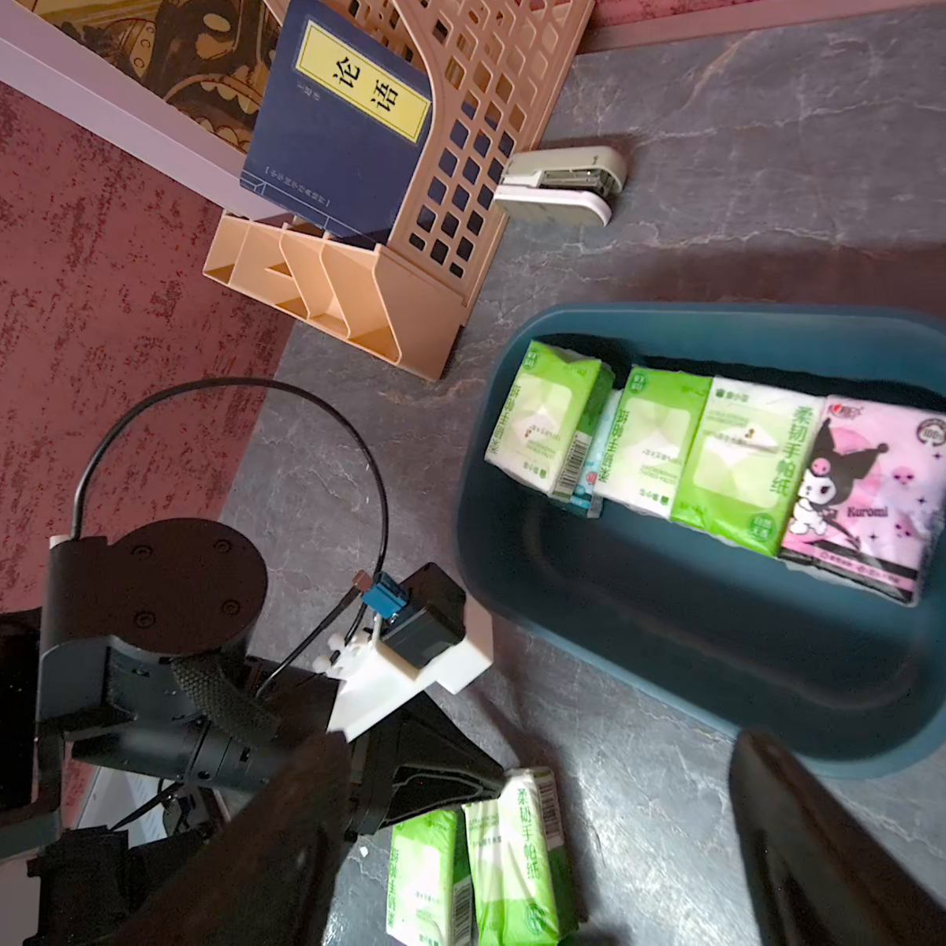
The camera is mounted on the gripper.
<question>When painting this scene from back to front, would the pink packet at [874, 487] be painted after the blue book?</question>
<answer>yes</answer>
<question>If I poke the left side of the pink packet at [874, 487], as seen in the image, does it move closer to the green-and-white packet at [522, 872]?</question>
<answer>no</answer>
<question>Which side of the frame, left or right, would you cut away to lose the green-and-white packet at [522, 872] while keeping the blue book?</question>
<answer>right</answer>
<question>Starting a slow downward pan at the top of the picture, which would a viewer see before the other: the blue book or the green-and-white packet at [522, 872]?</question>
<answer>the blue book</answer>
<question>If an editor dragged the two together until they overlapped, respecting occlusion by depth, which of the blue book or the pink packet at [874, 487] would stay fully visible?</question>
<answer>the pink packet</answer>
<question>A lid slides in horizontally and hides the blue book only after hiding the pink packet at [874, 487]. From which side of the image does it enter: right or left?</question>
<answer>right</answer>
